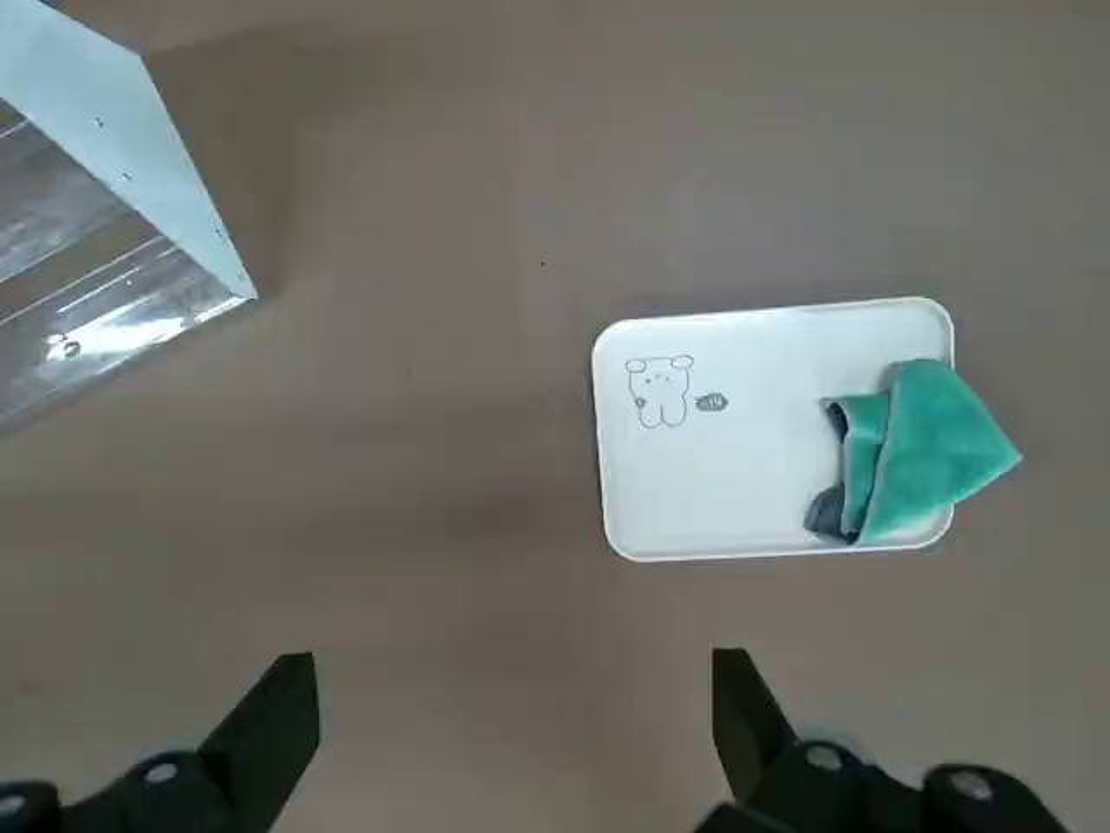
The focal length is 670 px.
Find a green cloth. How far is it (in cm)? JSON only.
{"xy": [927, 443], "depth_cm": 54.9}
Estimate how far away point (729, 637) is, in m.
0.629
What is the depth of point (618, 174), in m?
0.576
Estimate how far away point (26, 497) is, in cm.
67.5
